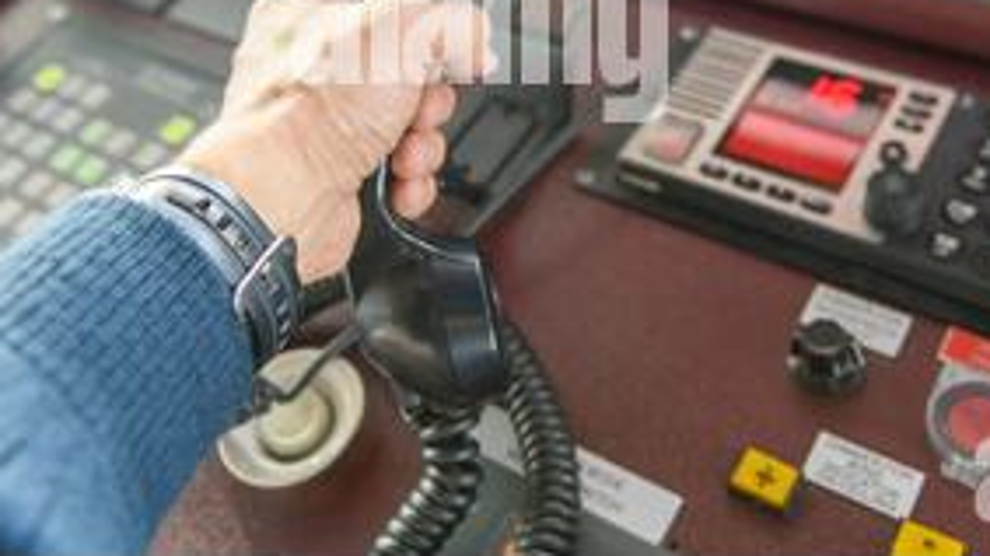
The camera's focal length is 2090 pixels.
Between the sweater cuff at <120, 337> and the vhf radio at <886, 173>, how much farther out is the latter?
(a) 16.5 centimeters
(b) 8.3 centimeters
a
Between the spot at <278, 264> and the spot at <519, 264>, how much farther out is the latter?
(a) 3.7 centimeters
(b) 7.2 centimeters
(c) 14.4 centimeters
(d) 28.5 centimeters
c
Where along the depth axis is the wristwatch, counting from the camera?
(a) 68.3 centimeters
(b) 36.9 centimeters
a
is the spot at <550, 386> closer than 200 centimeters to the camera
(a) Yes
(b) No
a
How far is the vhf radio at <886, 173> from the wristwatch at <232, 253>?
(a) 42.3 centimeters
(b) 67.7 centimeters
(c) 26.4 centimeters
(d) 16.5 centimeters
c
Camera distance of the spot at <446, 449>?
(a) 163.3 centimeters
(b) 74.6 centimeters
b
